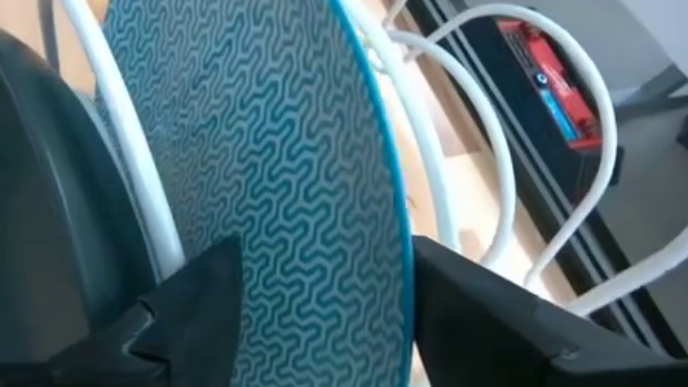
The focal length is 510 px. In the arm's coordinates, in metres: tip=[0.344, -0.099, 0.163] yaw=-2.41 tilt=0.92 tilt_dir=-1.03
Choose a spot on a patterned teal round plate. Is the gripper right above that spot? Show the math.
Patterned teal round plate: at (249, 164)
Spot straight below the gripper: (341, 259)
Offset right in the picture ≈ -0.022 m
Offset up in the picture ≈ 0.017 m
Picture right, in the arm's axes = (cos(yaw), sin(yaw)) = (cos(-2.41), sin(-2.41)) = (-0.744, -0.668)
Picture up, in the arm's axes = (-sin(yaw), cos(yaw)) = (0.668, -0.744)
Move = offset right × picture right + offset up × picture up = -0.022 × (-0.744, -0.668) + 0.017 × (0.668, -0.744) = (0.028, 0.002) m
New position = tip + move = (0.344, -0.099) + (0.028, 0.002) = (0.372, -0.097) m
Distance to move = √(0.028² + 0.002²) = 0.028 m
Lined up (within 0.02 m)? 0.028 ≥ 0.02, so no
